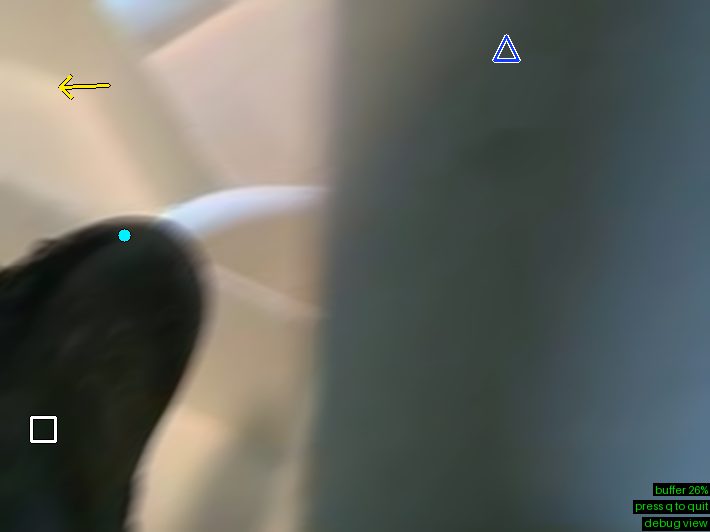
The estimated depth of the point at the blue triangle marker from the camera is 4.4 centimetres.
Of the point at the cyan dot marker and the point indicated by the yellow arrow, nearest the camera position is the point at the cyan dot marker.
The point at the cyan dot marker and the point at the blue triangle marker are 5.4 centimetres apart.
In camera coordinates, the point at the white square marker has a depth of 7.0 centimetres.
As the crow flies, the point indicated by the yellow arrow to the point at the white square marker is 15.7 centimetres.
